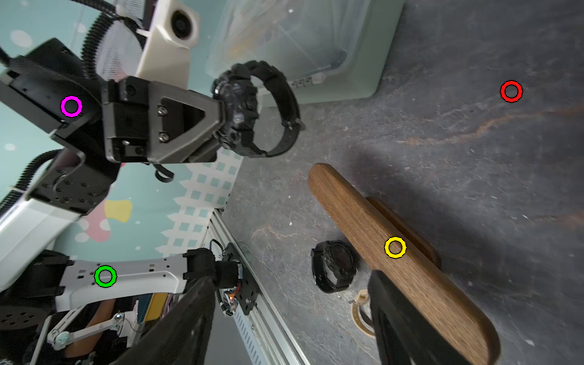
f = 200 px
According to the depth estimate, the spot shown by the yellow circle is 0.210 m from the camera.
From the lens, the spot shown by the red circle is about 0.238 m away.
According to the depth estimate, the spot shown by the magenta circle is 0.205 m from the camera.
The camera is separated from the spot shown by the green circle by 0.369 m.
